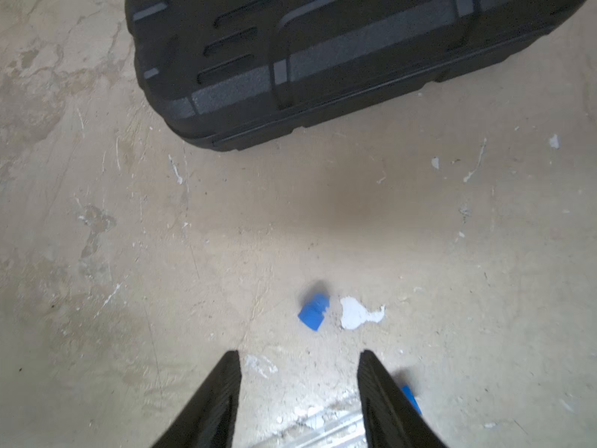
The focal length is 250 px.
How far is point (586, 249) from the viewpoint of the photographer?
0.508 ft

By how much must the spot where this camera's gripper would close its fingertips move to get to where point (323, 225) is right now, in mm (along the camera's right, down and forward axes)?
(18, -50, 87)

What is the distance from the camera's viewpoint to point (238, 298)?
18.9 centimetres

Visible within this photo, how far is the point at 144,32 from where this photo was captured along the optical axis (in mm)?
137

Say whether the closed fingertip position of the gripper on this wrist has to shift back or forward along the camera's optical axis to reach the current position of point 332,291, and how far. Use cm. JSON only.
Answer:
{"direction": "forward", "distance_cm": 8.3}

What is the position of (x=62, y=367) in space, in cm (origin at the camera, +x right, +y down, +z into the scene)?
(-20.0, 11.3, 21.1)

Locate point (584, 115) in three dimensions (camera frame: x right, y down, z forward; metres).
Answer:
(0.181, -0.064, 0.159)

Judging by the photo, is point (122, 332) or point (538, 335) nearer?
point (538, 335)

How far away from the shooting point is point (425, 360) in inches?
6.54

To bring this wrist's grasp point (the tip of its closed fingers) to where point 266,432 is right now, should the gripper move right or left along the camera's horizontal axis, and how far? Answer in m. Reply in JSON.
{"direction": "left", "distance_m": 0.023}

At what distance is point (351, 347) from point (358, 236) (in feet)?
0.235

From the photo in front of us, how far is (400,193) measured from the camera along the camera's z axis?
175 millimetres

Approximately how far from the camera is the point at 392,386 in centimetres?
7.5

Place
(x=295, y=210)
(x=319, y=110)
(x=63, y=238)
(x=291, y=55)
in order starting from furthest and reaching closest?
(x=63, y=238)
(x=295, y=210)
(x=319, y=110)
(x=291, y=55)

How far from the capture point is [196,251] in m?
0.197

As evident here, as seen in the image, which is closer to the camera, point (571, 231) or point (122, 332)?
point (571, 231)

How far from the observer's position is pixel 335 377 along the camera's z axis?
17.5 cm

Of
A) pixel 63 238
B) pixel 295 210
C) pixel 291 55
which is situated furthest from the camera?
pixel 63 238

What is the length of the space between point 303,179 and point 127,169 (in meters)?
0.152

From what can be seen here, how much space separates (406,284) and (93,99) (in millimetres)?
297

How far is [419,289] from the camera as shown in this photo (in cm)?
16.9

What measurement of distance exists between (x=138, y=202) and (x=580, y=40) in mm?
332

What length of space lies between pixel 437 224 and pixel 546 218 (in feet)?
0.213

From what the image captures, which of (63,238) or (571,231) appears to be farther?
(63,238)

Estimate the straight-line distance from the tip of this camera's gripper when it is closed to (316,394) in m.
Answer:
0.102

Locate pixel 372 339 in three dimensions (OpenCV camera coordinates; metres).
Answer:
(0.051, 0.074, 0.172)

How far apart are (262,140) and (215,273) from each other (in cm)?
10.0
